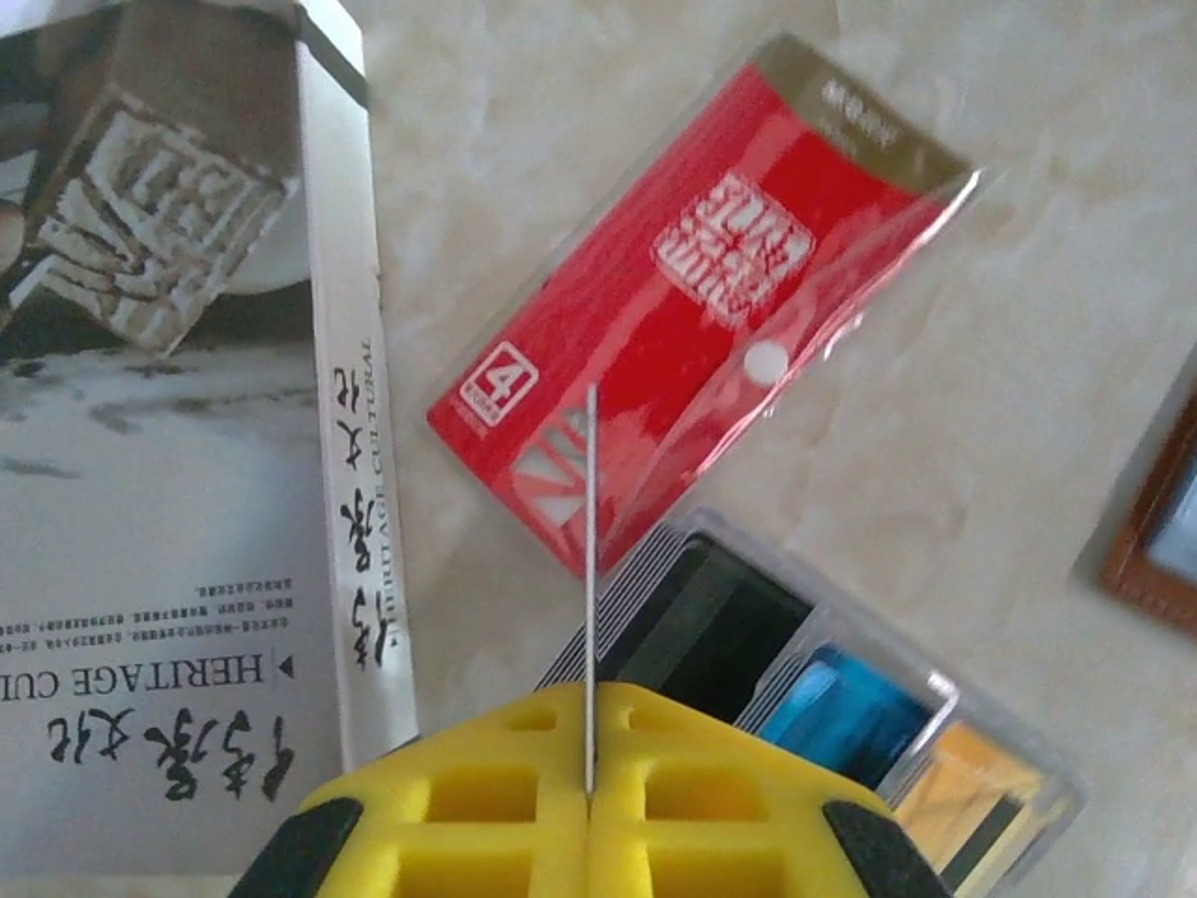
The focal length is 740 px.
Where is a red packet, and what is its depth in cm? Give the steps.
Position in the image: (724, 272)
Edges: (508, 506), (882, 102)
Apparent size = √((882 - 508)² + (506 - 102)²) = 551 px
Real size ≈ 16.1 cm
Distance = focal length × real size / apparent size = 740 × 16.1 / 551 = 21.6 cm
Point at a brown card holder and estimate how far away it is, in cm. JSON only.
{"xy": [1145, 584], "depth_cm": 18.5}
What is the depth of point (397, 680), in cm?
22.5
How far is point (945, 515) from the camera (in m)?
0.203
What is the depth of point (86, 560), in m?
0.219
